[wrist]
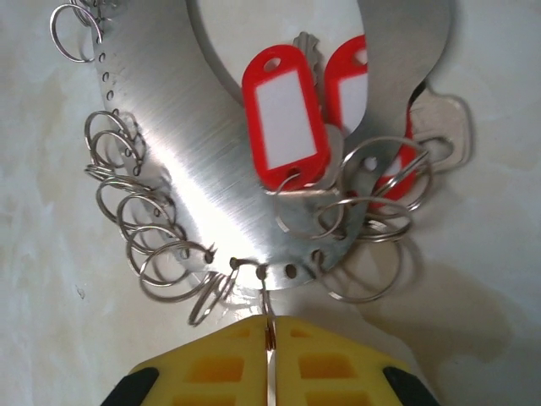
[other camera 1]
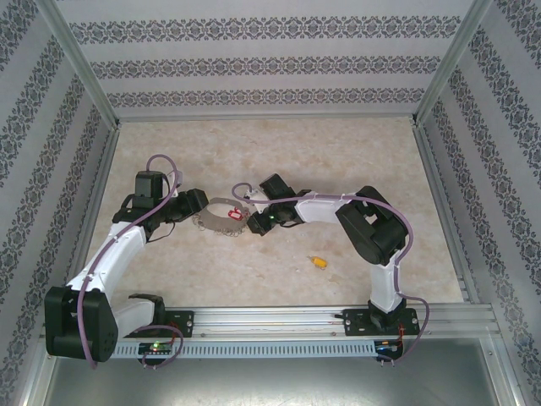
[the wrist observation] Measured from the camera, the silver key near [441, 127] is 3.4 in away.
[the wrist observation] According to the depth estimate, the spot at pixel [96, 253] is 5.3 in from the camera.
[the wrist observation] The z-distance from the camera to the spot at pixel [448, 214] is 3.3 in.
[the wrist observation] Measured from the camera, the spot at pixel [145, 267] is 4.8 in away.
